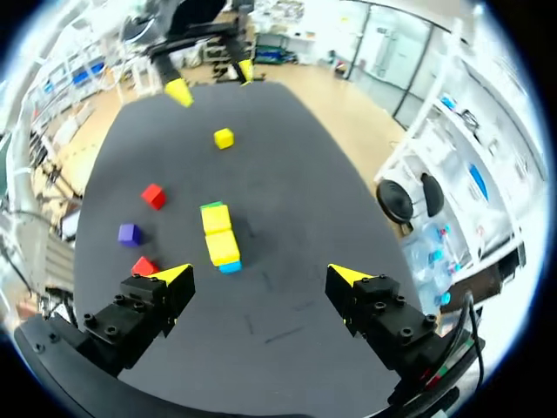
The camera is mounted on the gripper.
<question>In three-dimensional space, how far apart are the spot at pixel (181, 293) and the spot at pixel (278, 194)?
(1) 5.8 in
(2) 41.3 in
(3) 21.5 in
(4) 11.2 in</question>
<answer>4</answer>
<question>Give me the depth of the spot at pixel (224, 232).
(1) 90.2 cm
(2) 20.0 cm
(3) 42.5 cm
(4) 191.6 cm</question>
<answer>2</answer>
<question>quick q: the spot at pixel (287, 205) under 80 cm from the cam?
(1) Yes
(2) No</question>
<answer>1</answer>
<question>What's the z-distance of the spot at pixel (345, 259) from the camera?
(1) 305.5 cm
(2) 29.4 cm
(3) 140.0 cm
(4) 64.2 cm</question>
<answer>2</answer>
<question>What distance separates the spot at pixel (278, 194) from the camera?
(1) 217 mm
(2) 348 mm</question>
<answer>2</answer>
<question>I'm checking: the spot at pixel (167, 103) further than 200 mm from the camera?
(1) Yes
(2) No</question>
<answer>1</answer>
